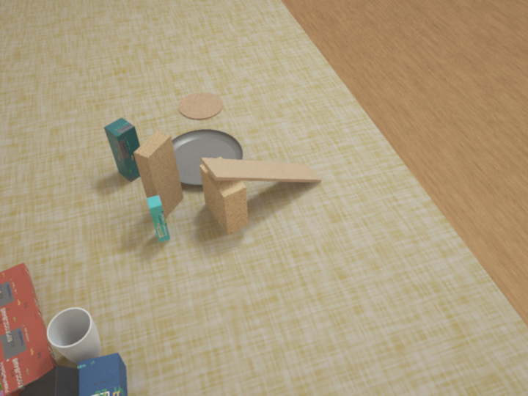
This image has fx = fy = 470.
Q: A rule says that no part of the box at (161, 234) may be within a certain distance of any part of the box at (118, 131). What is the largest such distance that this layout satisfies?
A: about 12.5 centimeters
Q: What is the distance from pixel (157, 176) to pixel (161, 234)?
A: about 8.9 centimeters
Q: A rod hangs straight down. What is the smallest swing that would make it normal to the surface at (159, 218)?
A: about 90°
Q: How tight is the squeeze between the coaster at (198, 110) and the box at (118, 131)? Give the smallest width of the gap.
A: about 15.0 centimeters
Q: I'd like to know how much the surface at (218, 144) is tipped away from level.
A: about 0°
